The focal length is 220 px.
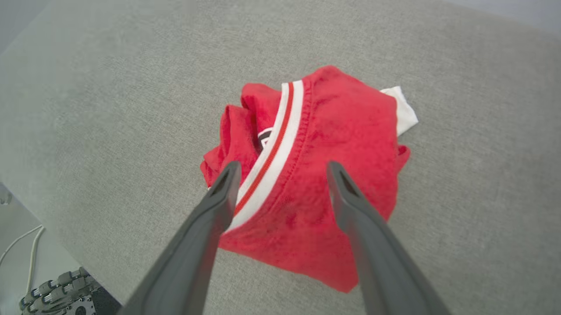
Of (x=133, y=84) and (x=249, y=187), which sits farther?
(x=133, y=84)

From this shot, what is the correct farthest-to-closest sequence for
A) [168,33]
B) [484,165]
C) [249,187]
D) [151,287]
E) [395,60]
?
[168,33], [395,60], [484,165], [249,187], [151,287]

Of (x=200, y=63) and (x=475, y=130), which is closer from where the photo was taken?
(x=475, y=130)

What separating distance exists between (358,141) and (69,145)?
0.333 m

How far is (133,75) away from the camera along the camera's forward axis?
0.870 feet

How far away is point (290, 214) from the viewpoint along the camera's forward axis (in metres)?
0.121

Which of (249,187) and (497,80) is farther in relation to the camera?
(497,80)

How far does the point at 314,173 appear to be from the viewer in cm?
11.9

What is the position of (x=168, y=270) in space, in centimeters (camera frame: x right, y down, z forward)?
(-3.1, 3.3, 5.9)

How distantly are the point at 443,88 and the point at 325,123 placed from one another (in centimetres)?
16.9

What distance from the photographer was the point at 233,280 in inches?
7.28

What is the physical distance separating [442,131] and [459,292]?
0.135 m

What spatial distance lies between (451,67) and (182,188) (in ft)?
1.014

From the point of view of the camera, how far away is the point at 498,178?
177 millimetres

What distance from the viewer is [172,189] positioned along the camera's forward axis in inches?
8.43

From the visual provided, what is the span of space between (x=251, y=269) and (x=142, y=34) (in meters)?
0.333

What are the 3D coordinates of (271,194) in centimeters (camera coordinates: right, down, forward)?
(-0.4, 2.2, 11.5)

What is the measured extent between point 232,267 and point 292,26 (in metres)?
0.278

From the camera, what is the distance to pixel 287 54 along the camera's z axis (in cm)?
24.7

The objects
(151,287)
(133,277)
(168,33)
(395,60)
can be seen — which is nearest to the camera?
(151,287)

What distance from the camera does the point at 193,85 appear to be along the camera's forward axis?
246 mm

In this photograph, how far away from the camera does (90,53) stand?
296 mm

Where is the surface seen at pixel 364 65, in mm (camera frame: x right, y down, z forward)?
(93, -97, 231)
